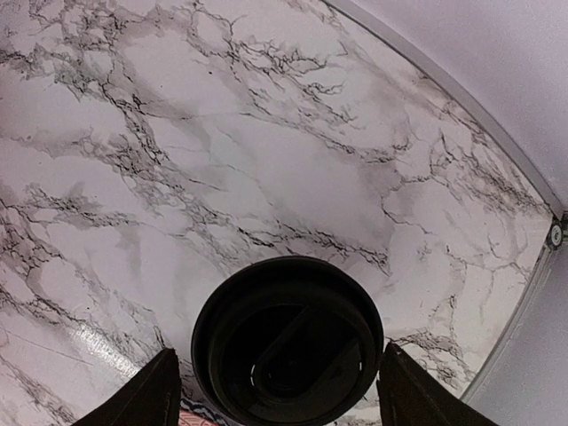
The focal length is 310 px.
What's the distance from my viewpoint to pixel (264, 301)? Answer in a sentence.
It's about 11.7 centimetres away.
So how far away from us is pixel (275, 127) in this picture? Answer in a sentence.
The camera is 24.4 centimetres from pixel (275, 127).
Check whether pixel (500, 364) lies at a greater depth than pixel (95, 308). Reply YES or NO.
YES
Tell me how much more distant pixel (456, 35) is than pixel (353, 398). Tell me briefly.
10.3 centimetres behind.
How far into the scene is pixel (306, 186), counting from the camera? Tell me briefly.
24.3 centimetres or so.
